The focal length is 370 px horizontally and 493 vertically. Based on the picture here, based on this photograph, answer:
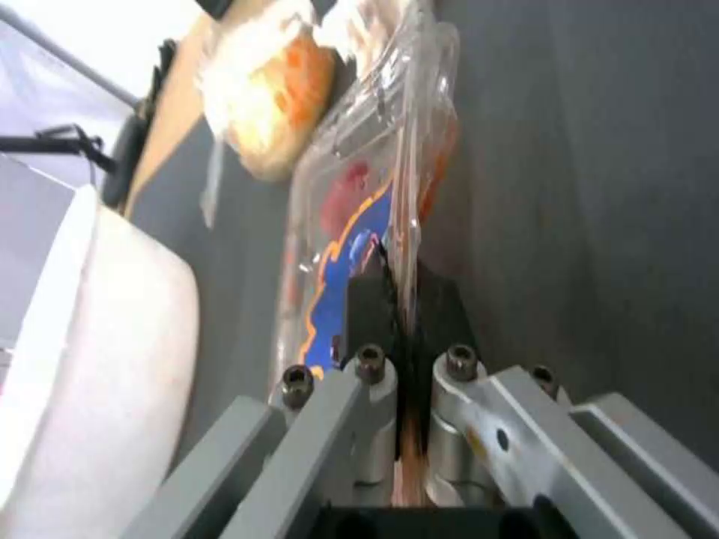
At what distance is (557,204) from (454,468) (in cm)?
8.2

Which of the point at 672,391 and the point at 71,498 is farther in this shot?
the point at 71,498

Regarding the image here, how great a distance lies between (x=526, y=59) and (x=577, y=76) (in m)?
0.024

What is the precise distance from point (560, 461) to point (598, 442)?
17 mm

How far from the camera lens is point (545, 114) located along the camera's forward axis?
14.1cm

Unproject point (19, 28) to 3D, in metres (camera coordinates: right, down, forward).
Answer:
(-0.678, -0.361, 0.722)

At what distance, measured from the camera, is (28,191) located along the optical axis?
98.7 cm

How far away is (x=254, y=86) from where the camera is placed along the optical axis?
218 mm

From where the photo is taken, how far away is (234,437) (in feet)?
0.233

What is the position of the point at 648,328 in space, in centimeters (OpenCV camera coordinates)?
(8.3, 1.2, 10.4)

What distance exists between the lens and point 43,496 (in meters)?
0.207

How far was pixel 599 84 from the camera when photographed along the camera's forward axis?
0.427ft

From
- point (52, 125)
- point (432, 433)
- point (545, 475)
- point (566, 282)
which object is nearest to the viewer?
point (545, 475)

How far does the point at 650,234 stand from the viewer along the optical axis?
4.29 inches

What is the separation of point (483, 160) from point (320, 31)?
0.339 ft

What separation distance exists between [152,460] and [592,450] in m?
0.277

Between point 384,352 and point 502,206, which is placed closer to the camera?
point 384,352

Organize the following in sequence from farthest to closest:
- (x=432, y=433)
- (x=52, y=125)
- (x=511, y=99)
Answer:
1. (x=52, y=125)
2. (x=511, y=99)
3. (x=432, y=433)

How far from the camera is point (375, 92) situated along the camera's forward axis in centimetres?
15.8

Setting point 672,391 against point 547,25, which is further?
point 547,25

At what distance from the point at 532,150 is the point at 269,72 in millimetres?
152

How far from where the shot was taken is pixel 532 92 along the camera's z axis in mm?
147

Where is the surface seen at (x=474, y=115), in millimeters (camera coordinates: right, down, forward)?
(51, -52, 164)
